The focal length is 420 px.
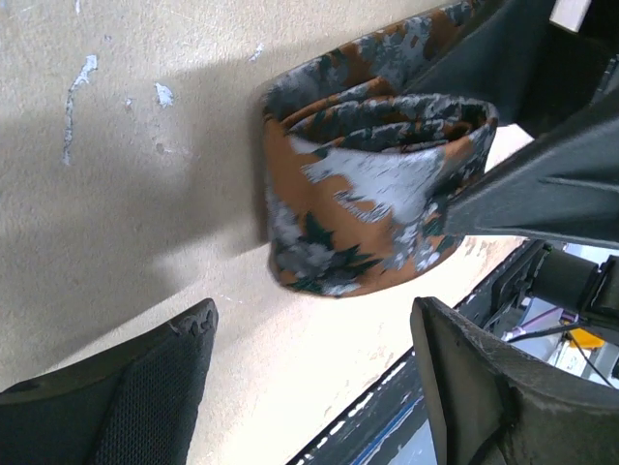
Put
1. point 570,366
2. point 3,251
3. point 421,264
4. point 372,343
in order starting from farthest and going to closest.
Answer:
point 570,366 > point 372,343 > point 421,264 > point 3,251

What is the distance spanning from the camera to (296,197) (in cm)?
14.8

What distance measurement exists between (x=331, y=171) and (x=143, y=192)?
0.061 metres

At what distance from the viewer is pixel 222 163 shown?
0.154 meters

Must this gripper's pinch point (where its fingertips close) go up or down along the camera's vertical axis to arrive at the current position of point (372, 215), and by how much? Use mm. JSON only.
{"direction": "up", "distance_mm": 32}

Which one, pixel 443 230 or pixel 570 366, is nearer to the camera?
pixel 443 230

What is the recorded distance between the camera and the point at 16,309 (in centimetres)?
12.6

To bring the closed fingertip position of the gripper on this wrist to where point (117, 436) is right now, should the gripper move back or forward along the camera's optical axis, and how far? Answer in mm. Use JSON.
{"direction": "back", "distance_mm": 63}

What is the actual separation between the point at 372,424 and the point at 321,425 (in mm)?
68

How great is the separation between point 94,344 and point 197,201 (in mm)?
59

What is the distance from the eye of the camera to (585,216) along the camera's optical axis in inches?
5.77

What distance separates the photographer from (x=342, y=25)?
16.9cm

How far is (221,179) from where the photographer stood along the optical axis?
156mm

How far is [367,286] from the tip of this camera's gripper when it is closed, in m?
0.020

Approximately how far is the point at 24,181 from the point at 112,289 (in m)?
0.043

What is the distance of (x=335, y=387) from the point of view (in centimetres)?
27.0

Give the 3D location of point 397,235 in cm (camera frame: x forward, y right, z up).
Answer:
(15.0, 3.2, -0.1)

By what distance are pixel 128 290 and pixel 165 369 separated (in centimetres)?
5.0

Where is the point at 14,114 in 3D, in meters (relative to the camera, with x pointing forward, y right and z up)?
(0.109, -0.073, 0.029)

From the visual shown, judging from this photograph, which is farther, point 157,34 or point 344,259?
point 344,259

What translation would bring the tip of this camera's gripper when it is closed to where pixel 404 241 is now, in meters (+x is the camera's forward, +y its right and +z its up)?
(0.005, 0.031, 0.023)

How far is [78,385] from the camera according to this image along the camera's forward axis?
0.079 meters

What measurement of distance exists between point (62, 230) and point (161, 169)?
3.4 centimetres

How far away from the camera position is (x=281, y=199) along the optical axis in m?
0.153

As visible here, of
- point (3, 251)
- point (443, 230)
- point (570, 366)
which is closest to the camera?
point (3, 251)

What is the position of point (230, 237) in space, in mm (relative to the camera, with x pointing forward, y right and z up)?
(168, -31, -2)

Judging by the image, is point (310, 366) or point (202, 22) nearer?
point (202, 22)
